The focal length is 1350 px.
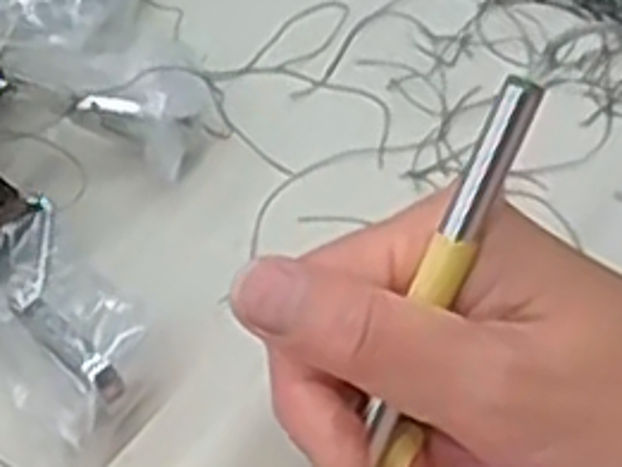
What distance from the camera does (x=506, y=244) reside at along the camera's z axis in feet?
0.979

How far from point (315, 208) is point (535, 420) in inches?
4.79

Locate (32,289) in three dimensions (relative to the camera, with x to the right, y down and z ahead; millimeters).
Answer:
(-73, 15, 350)

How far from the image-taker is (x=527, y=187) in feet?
1.287

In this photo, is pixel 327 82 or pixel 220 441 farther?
pixel 327 82

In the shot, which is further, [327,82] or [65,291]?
[327,82]

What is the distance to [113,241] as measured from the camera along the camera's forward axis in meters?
0.370

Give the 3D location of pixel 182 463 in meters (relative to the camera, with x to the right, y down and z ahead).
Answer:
(-0.034, 0.060, 0.350)

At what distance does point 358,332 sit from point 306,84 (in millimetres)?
142

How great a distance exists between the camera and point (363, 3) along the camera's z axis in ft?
1.390

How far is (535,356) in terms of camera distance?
28.6 cm

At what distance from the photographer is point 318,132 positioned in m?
0.400

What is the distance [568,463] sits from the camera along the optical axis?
0.945 ft

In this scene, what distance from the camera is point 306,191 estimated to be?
38.9 centimetres

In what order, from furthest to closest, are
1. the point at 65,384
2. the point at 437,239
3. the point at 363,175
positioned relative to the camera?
1. the point at 363,175
2. the point at 65,384
3. the point at 437,239

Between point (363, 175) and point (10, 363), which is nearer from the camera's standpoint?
point (10, 363)

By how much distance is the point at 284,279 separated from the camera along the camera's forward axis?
292 mm

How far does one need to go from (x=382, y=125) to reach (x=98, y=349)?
0.115 metres

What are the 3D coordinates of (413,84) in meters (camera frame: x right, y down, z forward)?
(0.031, -0.045, 0.409)

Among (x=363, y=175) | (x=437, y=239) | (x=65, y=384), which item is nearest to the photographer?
(x=437, y=239)

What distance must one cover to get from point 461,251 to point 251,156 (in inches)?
4.63

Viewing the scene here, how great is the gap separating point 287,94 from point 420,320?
139mm

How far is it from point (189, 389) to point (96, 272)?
40mm
